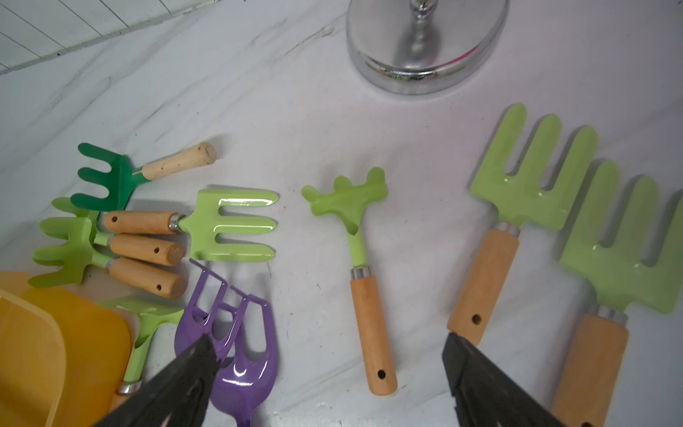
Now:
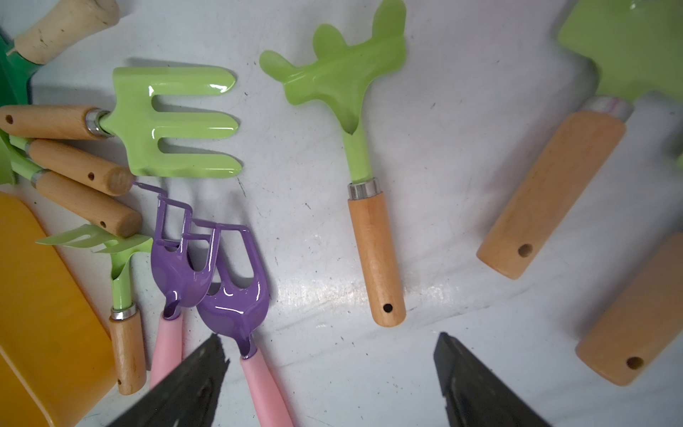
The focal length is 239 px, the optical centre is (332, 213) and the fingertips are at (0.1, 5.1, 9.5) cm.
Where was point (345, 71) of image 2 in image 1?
[350, 198]
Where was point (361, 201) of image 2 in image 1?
[359, 280]
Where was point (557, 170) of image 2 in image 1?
[485, 263]
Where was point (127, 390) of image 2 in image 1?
out of view
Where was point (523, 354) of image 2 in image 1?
out of view
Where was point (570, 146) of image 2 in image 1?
[489, 249]
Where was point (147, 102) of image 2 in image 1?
[215, 209]
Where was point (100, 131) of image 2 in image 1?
[177, 227]
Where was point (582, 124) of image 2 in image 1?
[494, 236]
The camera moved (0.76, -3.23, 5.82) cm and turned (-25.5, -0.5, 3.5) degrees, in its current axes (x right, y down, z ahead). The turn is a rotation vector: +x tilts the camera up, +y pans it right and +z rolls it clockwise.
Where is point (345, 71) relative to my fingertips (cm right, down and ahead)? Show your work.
Same point in image 1: (350, 198)
Lens distortion: small
Without the rotation = (350, 198) rotated by (25.5, 0.5, -3.5) degrees = (350, 79)
Shift in y = 79 - 71 = 8 px, too small to triangulate
Estimated depth ≈ 13.3 cm
Right of the camera ≈ 0.7 cm
Down from the camera ≈ -7.4 cm
From the fingertips = (right, down, depth) - fingertips = (0.7, -7.4, 13.3) - (0.1, 5.1, 9.5) = (0.6, -12.5, 3.8) cm
Between the fingers? no
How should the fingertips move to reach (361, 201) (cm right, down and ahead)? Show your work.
Same point in image 1: (359, 280)
Lens distortion: small, but non-square pixels can throw off triangulation
Estimated depth ≈ 13.8 cm
Right of the camera = (x - centre x) × depth / focal length = (361 - 332) × 13.8 / 239 = 1.7 cm
Down from the camera = (y - centre y) × depth / focal length = (201 - 213) × 13.8 / 239 = -0.7 cm
From the fingertips = (right, down, depth) - fingertips = (1.7, -0.7, 13.8) - (0.1, 5.1, 9.5) = (1.6, -5.8, 4.3) cm
Between the fingers? no
